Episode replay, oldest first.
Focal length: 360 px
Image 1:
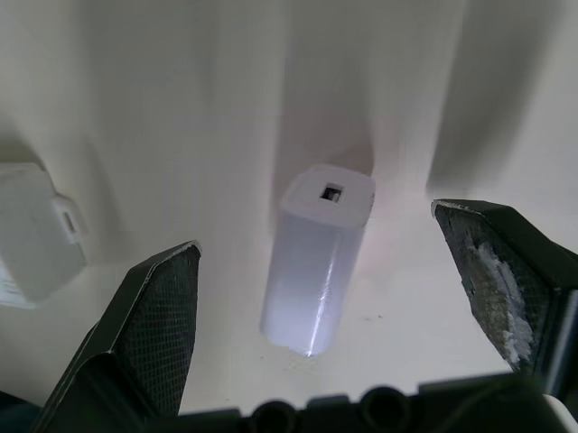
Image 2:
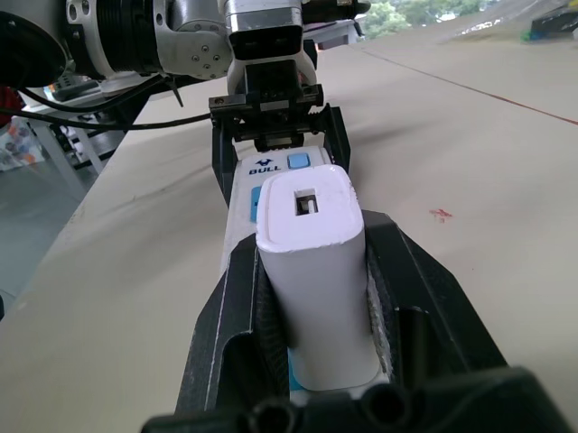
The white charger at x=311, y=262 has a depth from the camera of 7 cm.
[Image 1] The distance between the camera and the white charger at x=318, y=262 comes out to 9 cm.
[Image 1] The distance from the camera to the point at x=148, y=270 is 8 cm.
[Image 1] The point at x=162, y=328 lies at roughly 8 cm from the camera.
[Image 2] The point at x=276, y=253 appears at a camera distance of 7 cm.
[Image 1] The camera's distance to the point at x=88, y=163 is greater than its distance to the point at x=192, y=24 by 4 cm.
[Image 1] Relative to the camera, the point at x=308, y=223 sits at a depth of 9 cm.
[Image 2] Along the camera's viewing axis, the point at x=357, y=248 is 7 cm out.
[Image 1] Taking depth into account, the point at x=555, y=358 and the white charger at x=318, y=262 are 5 cm apart.
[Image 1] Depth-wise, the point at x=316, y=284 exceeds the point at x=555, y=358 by 3 cm.
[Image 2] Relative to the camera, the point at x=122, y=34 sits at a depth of 25 cm.
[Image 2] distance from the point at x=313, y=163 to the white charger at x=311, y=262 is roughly 14 cm
